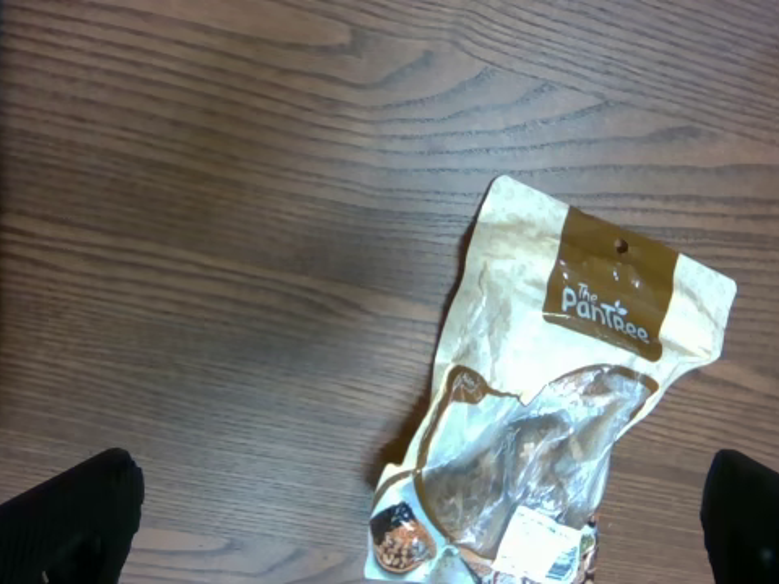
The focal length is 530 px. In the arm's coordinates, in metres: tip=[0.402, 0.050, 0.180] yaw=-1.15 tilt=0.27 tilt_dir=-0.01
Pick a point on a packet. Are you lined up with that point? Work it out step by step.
Packet: at (591, 313)
Going straight down, the gripper lands at: (372, 283)
Offset right in the image ≈ 0.110 m
Offset up in the image ≈ -0.011 m
Image right, in the arm's axes = (cos(yaw), sin(yaw)) = (cos(-1.15), sin(-1.15)) = (0.408, -0.913)
Image up, in the arm's axes = (-sin(yaw), cos(yaw)) = (0.913, 0.408)
Move = offset right × image right + offset up × image up = 0.110 × (0.408, -0.913) + (-0.011) × (0.913, 0.408) = (0.035, -0.105) m
Target = tip + move = (0.402, 0.050) + (0.035, -0.105) = (0.437, -0.055) m
Length of the move = √(0.035² + (-0.105)²) = 0.111 m
Lined up (within 0.02 m)? 0.111 ≥ 0.02, so no
